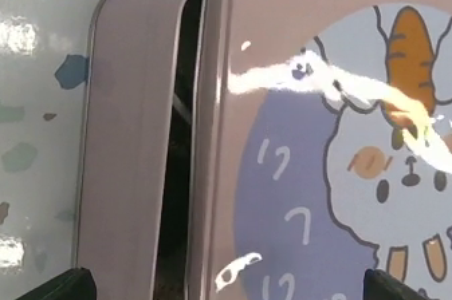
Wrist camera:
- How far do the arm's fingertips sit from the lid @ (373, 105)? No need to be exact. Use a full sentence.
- The distance separating the lid @ (373, 105) from the fingertips is 4 in.
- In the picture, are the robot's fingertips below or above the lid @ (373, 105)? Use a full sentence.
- The robot's fingertips appear below the lid @ (373, 105) in the picture.
